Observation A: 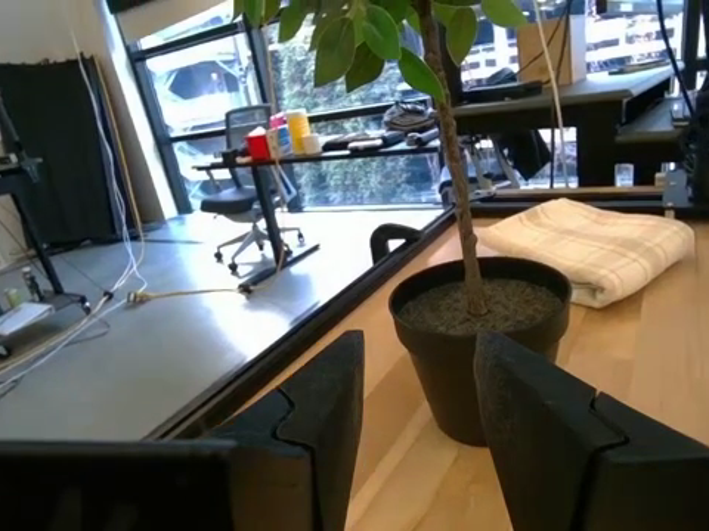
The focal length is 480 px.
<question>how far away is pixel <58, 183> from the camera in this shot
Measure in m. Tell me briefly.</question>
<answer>Somewhere near 4.09 meters.</answer>
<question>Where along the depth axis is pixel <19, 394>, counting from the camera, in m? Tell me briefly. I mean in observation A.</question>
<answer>It's 2.23 meters away.</answer>
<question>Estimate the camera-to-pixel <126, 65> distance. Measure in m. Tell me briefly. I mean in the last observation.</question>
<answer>4.25 meters or so.</answer>
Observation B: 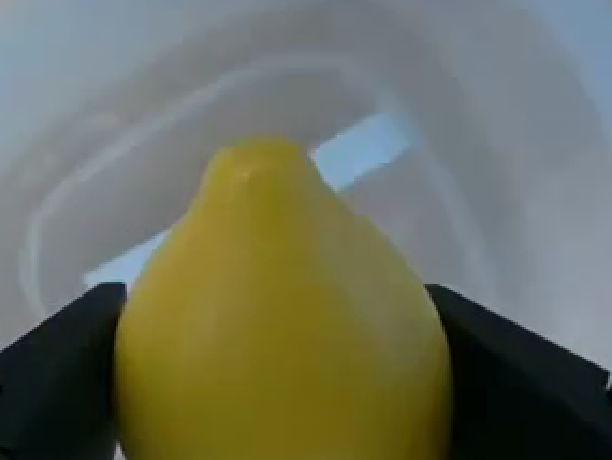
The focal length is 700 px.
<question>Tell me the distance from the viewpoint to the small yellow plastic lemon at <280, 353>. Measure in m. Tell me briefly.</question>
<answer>Approximately 0.08 meters.</answer>
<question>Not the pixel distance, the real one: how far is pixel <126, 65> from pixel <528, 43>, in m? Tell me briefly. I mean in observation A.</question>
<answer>Just about 4.05 meters.</answer>
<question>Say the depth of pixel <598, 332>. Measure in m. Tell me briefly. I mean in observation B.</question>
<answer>The camera is 0.20 meters from pixel <598, 332>.</answer>
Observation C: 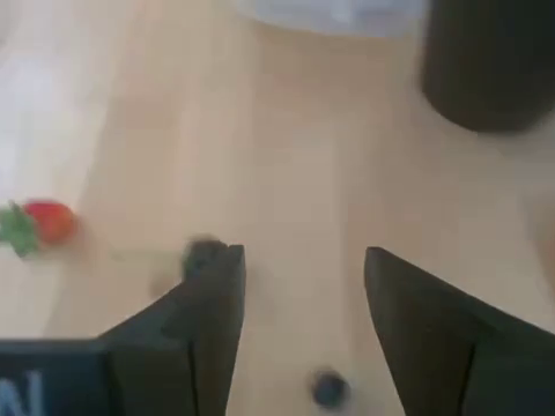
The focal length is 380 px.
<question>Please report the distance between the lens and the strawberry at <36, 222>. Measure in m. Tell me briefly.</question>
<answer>Close to 0.19 meters.</answer>
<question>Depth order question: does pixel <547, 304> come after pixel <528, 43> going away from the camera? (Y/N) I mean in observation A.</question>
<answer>N</answer>
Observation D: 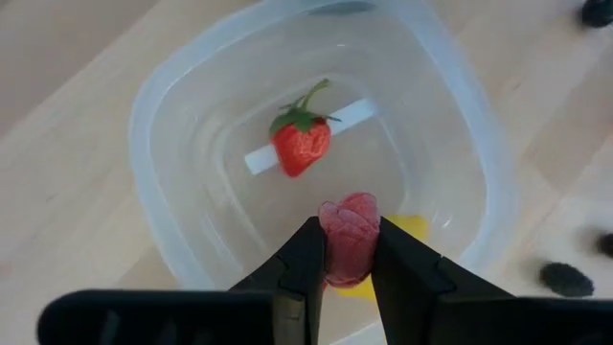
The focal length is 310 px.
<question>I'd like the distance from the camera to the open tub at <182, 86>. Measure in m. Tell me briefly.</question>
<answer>Looks like 0.18 meters.</answer>
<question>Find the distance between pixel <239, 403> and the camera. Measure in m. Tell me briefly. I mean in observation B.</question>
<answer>About 0.08 meters.</answer>
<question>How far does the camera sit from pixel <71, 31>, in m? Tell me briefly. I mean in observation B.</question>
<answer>Its depth is about 0.16 meters.</answer>
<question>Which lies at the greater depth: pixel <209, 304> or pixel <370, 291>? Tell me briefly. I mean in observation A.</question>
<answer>Pixel <209, 304> sits farther back.</answer>
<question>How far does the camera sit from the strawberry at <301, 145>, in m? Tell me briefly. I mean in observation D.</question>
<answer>The strawberry at <301, 145> sits about 0.16 meters away.</answer>
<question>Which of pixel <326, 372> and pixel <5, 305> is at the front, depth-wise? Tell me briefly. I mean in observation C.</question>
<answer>Pixel <326, 372>, I think.</answer>
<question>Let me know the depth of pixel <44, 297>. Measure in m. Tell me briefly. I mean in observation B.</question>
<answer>About 0.17 meters.</answer>
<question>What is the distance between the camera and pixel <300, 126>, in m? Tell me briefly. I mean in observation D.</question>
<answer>It's 0.16 meters away.</answer>
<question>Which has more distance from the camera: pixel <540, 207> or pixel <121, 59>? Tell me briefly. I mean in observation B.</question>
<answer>That would be pixel <540, 207>.</answer>
